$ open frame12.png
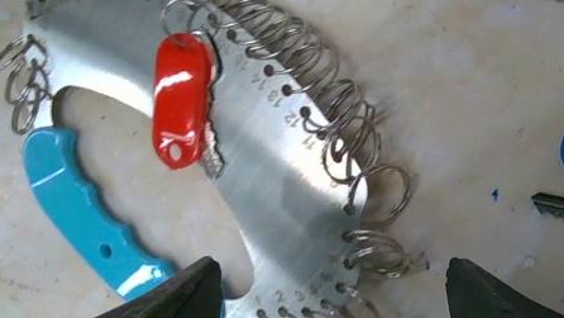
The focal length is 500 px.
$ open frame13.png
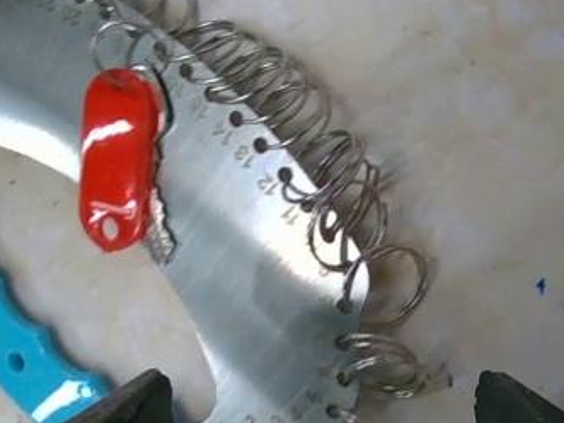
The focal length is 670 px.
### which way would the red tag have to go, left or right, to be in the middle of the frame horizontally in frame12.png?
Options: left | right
right

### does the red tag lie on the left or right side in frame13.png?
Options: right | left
left

